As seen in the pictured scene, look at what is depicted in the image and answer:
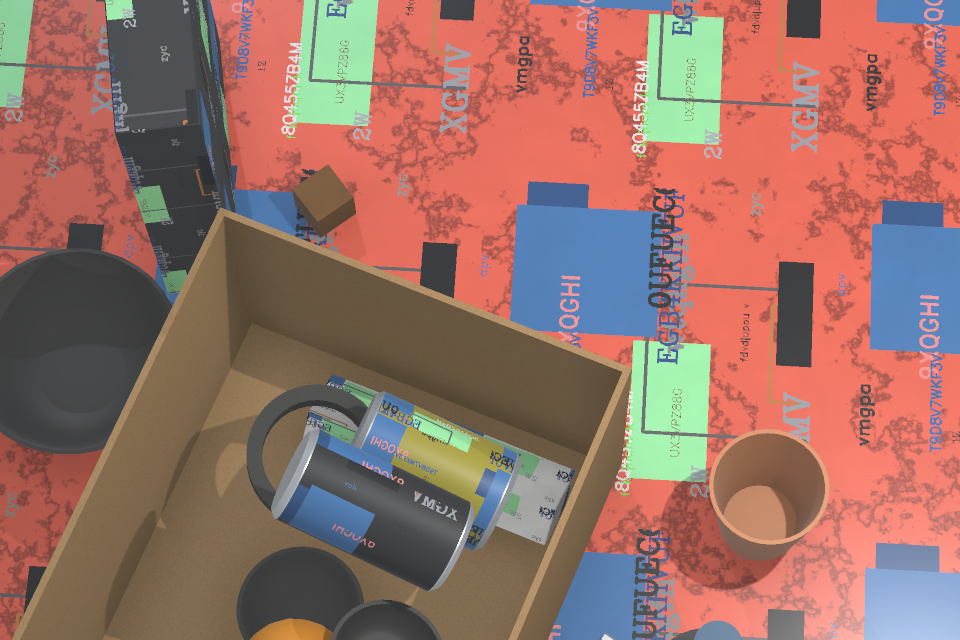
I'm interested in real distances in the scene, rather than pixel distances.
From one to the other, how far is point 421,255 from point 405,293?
0.23 metres

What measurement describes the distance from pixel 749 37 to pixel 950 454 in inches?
14.31

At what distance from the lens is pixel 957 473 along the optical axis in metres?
2.15

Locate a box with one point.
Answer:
(171, 122)

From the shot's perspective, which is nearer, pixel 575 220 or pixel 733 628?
pixel 733 628

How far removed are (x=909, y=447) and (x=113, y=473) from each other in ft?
1.94

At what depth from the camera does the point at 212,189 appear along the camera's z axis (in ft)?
6.63

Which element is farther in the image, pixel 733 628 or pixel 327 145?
pixel 327 145

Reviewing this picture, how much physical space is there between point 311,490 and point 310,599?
0.721 feet

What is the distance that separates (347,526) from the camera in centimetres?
192.2

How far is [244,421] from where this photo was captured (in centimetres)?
216.5

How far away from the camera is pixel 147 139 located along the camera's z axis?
193.0cm

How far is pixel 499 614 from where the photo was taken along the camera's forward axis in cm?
211.3

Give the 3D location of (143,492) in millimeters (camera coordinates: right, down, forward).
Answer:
(-236, 121, 2062)

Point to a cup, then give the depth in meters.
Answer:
(767, 492), 2.140 meters

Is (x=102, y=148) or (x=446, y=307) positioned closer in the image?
(x=446, y=307)

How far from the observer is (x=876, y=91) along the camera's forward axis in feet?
7.38

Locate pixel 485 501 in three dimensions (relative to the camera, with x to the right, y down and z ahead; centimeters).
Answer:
(0.4, 12.3, 198.5)

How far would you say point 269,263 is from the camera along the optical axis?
204.0 centimetres
